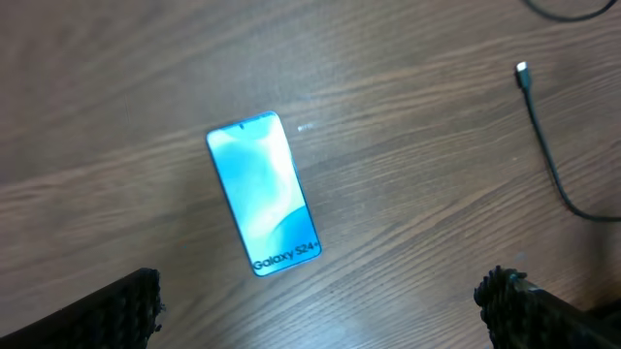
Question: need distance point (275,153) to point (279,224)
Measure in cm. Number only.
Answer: 7.2

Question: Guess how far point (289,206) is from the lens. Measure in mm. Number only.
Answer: 324

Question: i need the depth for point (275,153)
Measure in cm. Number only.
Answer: 31.7

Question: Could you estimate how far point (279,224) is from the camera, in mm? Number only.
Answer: 324

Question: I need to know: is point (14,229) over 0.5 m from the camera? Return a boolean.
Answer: False

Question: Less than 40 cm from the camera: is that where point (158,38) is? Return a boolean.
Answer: True

